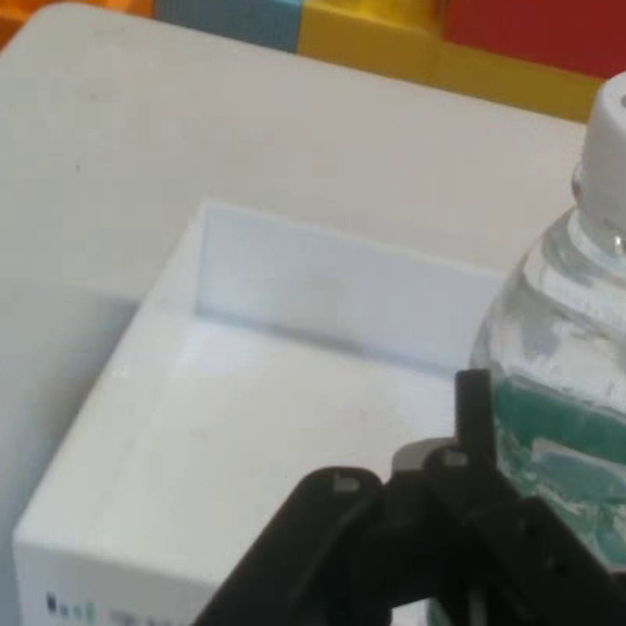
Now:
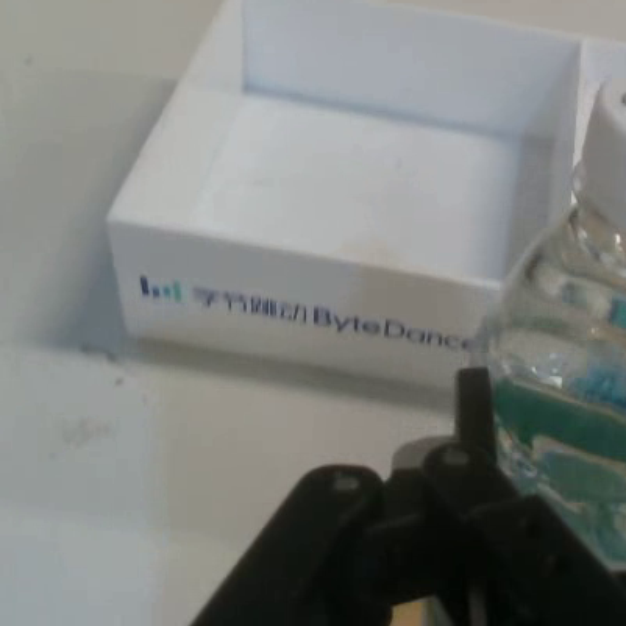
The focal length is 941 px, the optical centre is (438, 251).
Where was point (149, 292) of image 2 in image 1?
[56, 610]
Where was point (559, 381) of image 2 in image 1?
moved
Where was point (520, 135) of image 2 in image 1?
hidden
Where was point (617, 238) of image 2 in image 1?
moved
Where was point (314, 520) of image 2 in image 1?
on the gripper
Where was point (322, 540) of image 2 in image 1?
on the gripper
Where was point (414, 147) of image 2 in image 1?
[381, 391]
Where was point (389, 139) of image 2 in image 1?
[354, 380]
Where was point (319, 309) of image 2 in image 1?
out of view
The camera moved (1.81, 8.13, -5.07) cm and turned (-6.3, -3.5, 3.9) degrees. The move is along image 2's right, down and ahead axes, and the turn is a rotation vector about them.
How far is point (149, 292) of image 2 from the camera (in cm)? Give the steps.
Match in image 1: (56, 610)
Lens distortion: small
Without the rotation = (56, 610) rotated by (6.3, 3.5, -3.9) degrees = (154, 511)
Parallax in y = 511 - 292 = 219 px
Pixels from centre = 511 - 251 = 260 px
Depth = (focal length * move down - pixels from centre * move ahead) / parallax = (941 * 8.13 - 260 * (-5.07)) / 219 = (7650.33 - (-1318.2)) / 219 = 8968.53 / 219 = 41.0 cm
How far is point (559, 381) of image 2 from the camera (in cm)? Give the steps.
Match in image 1: it moved, so can't triangulate
Depth ~ 16.9 cm
